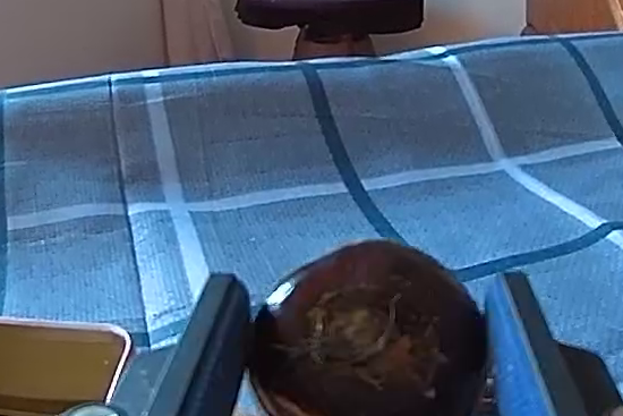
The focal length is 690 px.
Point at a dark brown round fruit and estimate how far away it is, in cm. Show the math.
Position in the image: (369, 349)
Edge pixels: (260, 311), (474, 401)
Size in the image = sqrt((474 - 260)^2 + (401 - 311)^2) = 232 px
True size: about 4.0 cm
Distance from the camera = focal length * true size / size in the image = 690 * 4.0 / 232 = 11.9 cm
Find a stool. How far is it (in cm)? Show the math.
Position in the image: (338, 11)
Edge pixels: (239, 20), (423, 10)
Size in the image = sqrt((423 - 239)^2 + (20 - 10)^2) = 184 px
True size: about 58.1 cm
Distance from the camera = focal length * true size / size in the image = 690 * 58.1 / 184 = 217.9 cm
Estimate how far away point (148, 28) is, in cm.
234.7
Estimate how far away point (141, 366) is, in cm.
9.3
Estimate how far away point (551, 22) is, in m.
1.864
